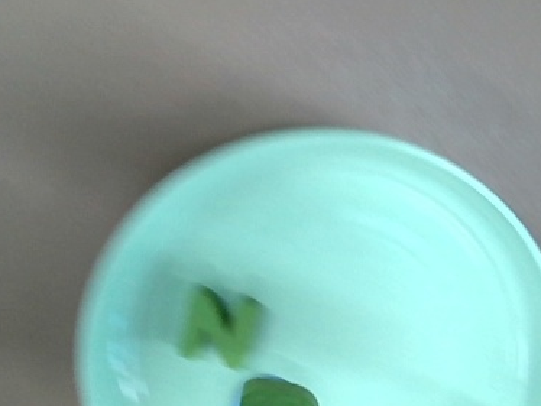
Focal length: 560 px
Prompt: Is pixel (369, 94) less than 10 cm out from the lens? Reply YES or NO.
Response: NO

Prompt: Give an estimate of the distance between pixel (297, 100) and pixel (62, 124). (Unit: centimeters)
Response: 10 cm

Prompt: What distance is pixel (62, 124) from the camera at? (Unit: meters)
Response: 0.24 m

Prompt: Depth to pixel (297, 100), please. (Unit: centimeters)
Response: 23 cm

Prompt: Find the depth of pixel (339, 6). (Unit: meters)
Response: 0.22 m

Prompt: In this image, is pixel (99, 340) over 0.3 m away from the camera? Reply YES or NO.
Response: NO

